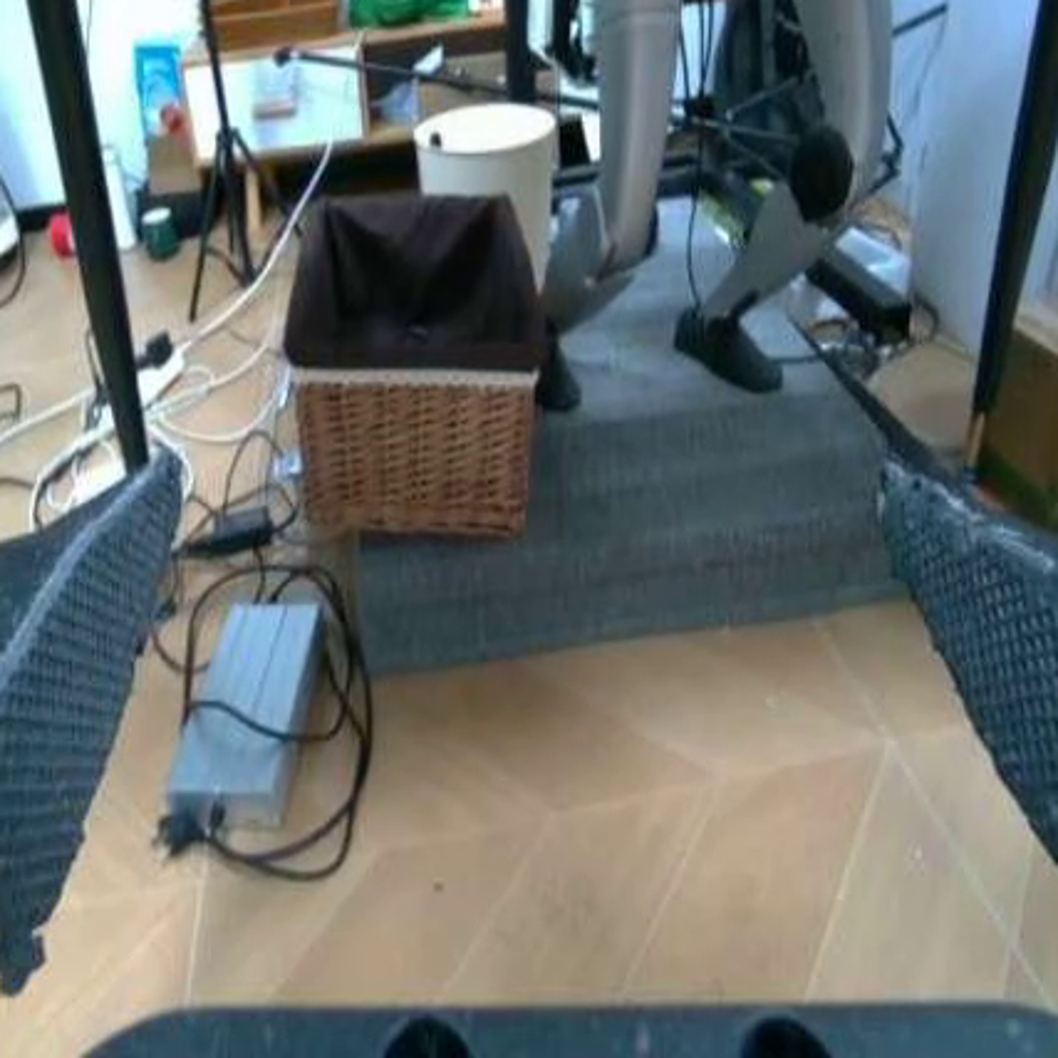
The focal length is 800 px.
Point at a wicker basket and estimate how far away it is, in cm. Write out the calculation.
Location: (415, 392)
Edges: (301, 454), (529, 454)
Apparent size = 529 − 301 = 228 px
Real size ≈ 29.2 cm
Depth = focal length × real size / apparent size = 800 × 29.2 / 228 = 102.5 cm
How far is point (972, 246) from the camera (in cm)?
152.2
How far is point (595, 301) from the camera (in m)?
1.155
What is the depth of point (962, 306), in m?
1.563
